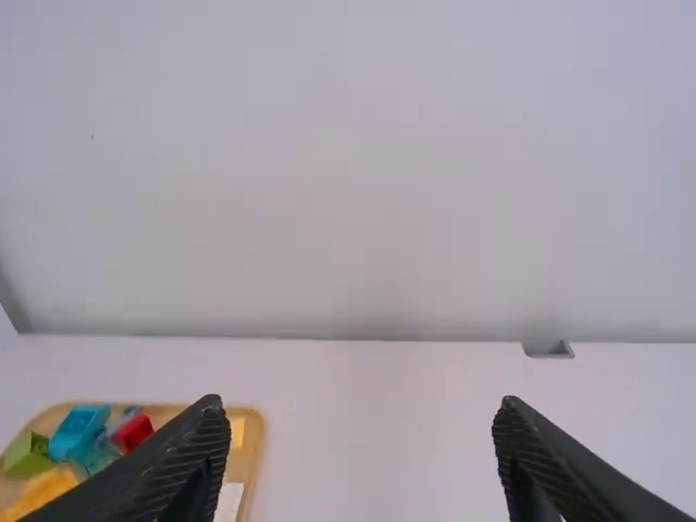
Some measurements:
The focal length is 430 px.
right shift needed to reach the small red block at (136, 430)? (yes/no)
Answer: no
